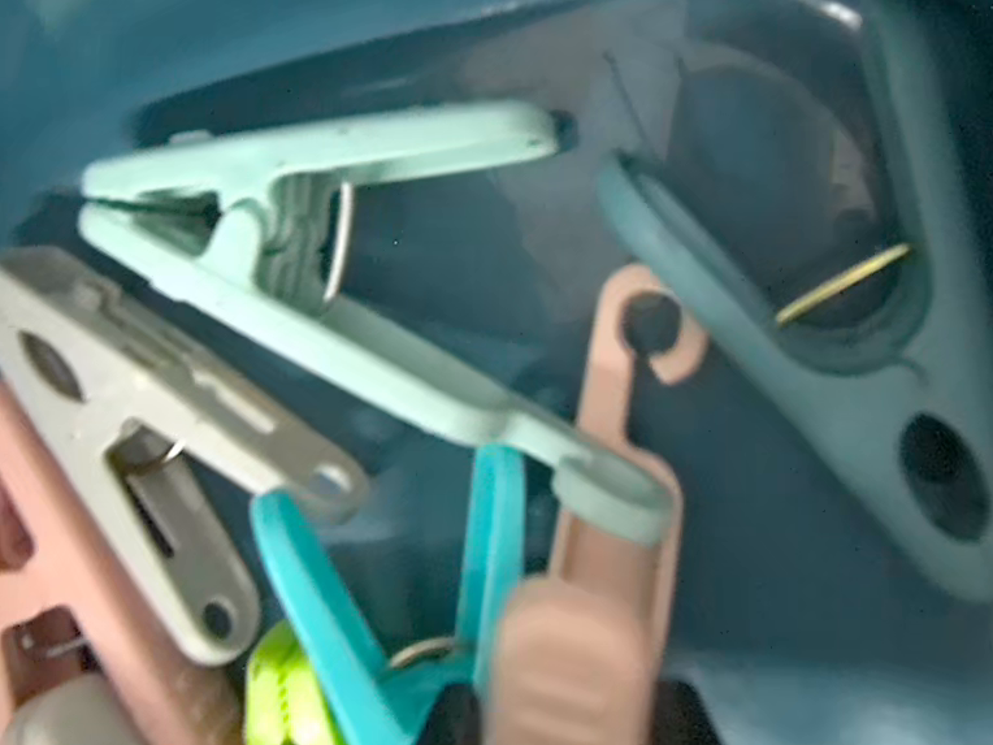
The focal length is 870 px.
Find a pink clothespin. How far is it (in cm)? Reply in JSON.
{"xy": [585, 619], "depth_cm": 8.3}
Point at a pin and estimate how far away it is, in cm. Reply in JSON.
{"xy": [889, 386], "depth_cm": 9.3}
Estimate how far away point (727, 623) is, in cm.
10.2
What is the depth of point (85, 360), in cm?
10.7
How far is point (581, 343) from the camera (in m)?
0.10
